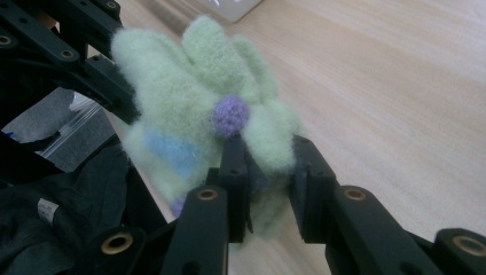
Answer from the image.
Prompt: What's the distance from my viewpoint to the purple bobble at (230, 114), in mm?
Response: About 86 millimetres.

